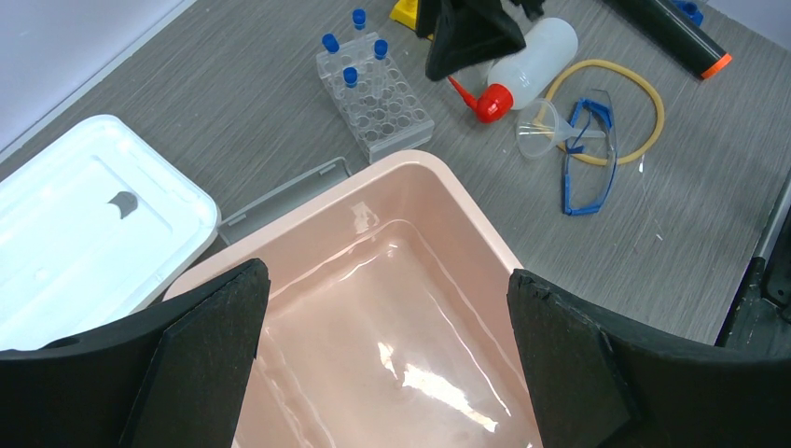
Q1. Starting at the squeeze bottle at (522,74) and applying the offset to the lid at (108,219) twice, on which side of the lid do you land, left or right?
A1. left

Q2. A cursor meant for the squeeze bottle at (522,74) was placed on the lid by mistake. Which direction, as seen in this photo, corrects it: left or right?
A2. right

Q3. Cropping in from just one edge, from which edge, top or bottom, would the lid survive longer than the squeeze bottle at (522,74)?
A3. top

